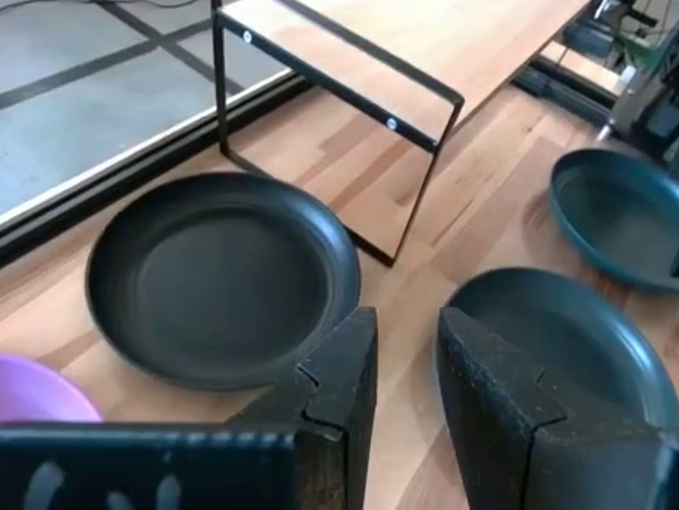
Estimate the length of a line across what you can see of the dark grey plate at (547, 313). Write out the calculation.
Real size ≈ 17.5 cm
Edges: (483, 274), (676, 398)
Size in pixels = √((676 - 483)² + (398 - 274)²) = 229 px
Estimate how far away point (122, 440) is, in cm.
3.4
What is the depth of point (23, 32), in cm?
186.8
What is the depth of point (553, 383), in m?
0.069
